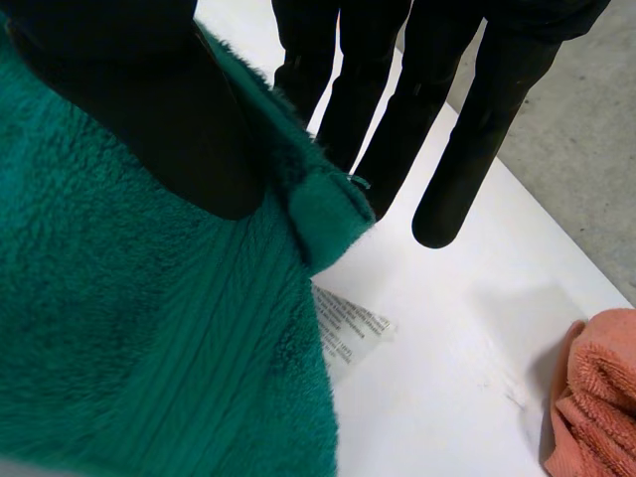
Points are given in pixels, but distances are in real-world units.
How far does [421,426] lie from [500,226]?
285 millimetres

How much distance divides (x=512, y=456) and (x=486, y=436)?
0.021 metres

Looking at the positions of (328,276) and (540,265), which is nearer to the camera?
(328,276)

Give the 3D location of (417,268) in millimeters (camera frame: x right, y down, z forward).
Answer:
(76, 25, 288)

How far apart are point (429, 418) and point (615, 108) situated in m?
0.491

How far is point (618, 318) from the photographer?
1.090 ft

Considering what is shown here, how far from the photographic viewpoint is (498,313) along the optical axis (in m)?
0.313

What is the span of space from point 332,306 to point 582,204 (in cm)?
48.5

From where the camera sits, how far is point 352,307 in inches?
9.00

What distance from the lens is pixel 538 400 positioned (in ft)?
0.893

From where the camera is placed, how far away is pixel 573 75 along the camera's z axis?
0.502 m

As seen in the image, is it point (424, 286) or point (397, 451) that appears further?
point (424, 286)

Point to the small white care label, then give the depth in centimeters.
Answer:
(348, 333), 21.6 centimeters

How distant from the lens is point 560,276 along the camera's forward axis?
437 mm

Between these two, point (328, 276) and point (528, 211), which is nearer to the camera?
point (328, 276)

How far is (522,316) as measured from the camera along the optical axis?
33.2cm

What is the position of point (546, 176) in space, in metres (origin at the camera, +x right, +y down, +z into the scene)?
(0.330, -0.084, 0.554)

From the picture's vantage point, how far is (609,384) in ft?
0.755
